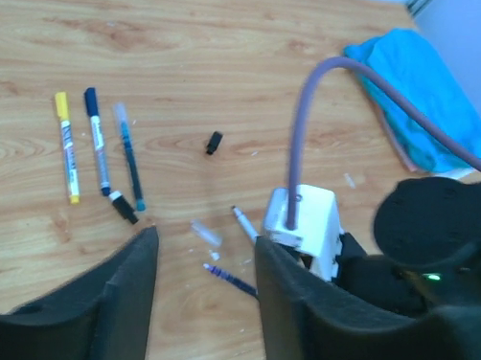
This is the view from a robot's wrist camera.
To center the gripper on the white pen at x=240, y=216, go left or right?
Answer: right
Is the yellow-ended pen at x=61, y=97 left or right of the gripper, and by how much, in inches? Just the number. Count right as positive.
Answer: -6.9
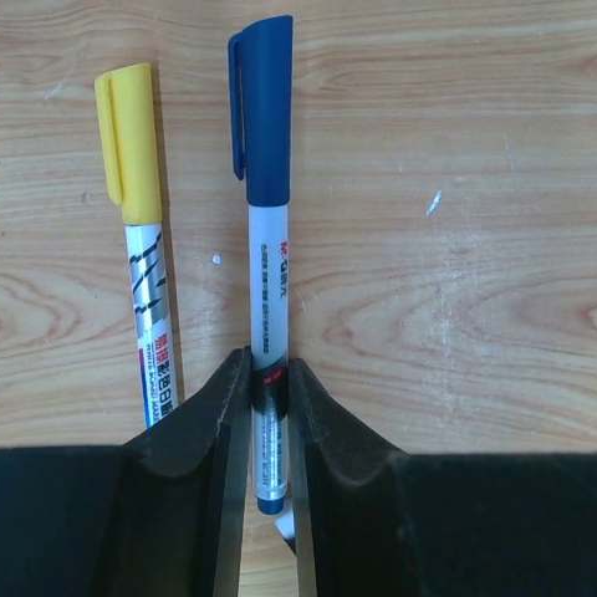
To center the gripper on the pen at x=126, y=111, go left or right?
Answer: left
